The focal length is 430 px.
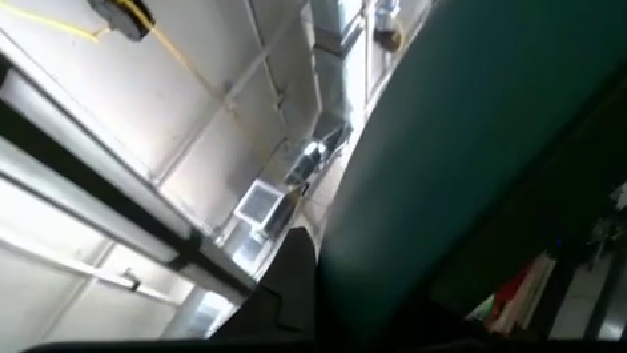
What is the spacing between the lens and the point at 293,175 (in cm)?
425.5

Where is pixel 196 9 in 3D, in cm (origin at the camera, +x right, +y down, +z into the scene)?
(-69.0, -97.7, 249.8)

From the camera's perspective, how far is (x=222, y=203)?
3.724m

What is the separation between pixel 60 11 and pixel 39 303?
1.665 meters

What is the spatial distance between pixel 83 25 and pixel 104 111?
479 millimetres

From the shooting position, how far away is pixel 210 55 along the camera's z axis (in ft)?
9.174

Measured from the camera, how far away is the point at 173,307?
369.2 centimetres

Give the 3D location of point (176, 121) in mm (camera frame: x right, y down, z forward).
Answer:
(-904, -358, 2791)

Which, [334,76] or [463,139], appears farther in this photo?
[334,76]

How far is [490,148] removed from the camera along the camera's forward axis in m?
0.060

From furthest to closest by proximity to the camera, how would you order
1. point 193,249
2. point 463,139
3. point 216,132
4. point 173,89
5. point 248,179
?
point 248,179 > point 216,132 > point 173,89 > point 193,249 > point 463,139

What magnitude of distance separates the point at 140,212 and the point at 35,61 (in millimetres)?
964

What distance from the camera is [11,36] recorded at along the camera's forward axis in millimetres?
1672

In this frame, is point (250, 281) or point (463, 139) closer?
point (463, 139)

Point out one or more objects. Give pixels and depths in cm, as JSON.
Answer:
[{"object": "teal plate", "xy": [521, 111], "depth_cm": 5.8}]

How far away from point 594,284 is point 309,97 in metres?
2.790

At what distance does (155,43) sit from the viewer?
2352 millimetres

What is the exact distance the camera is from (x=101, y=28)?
2.014m
